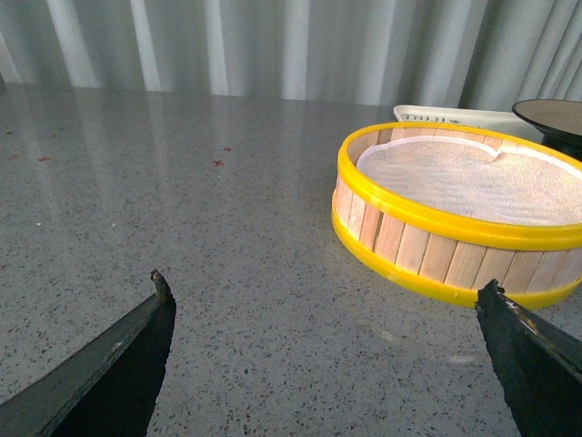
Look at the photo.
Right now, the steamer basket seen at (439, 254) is 6.6 inches from the gripper tips.
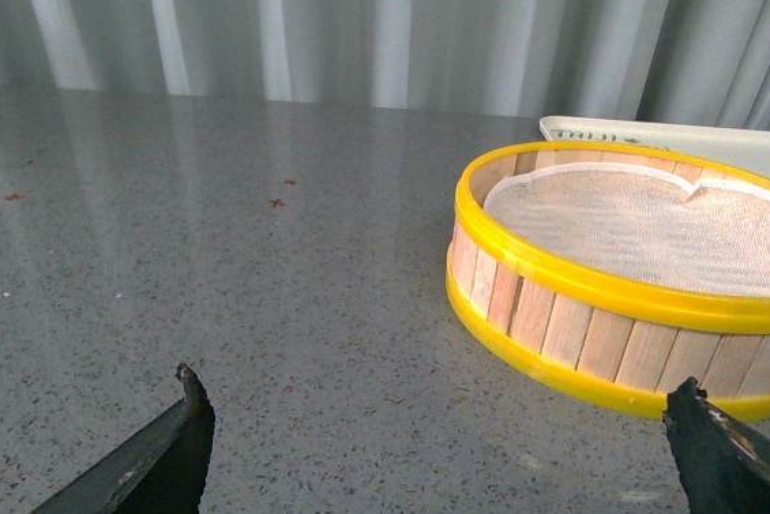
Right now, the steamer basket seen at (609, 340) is 6.6 inches from the gripper tips.
